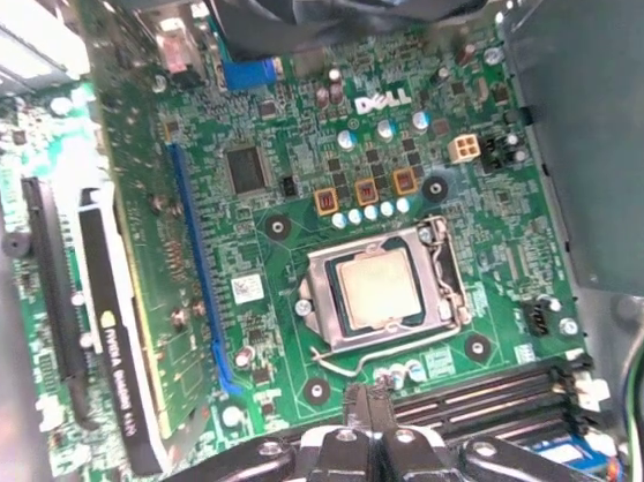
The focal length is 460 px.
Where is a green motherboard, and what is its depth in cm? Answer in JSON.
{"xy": [239, 185], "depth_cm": 21.1}
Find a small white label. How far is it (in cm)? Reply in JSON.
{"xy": [247, 286], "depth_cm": 20.7}
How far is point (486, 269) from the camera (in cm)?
21.2
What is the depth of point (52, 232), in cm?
19.7
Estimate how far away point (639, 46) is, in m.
0.149
